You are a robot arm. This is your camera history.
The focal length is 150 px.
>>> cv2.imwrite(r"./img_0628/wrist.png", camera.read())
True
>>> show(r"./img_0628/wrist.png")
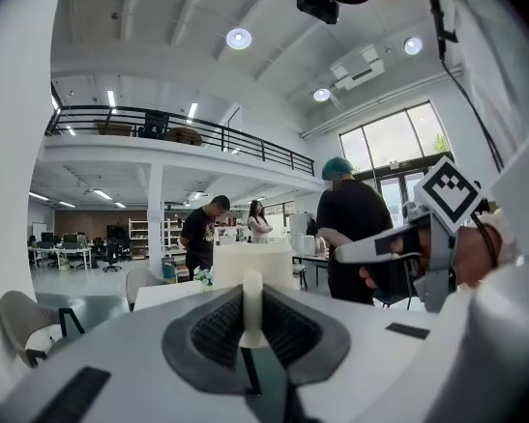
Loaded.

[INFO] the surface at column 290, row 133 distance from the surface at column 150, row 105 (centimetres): 562
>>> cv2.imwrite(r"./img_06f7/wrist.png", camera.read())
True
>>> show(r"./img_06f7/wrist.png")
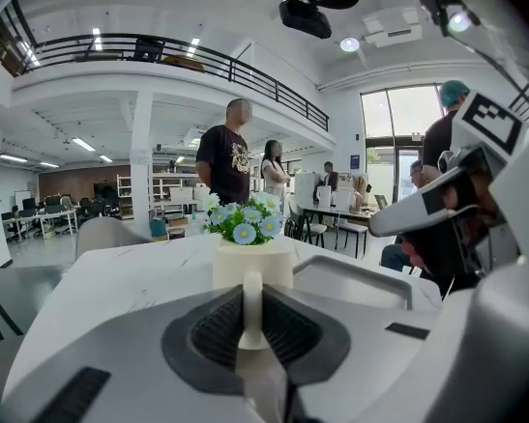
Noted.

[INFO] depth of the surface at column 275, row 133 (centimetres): 407
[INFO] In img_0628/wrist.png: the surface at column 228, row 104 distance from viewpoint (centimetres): 473
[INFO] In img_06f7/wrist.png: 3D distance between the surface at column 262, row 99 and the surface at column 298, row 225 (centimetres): 257
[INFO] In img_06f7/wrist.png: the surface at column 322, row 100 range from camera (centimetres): 465
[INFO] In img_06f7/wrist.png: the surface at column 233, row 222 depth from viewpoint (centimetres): 24
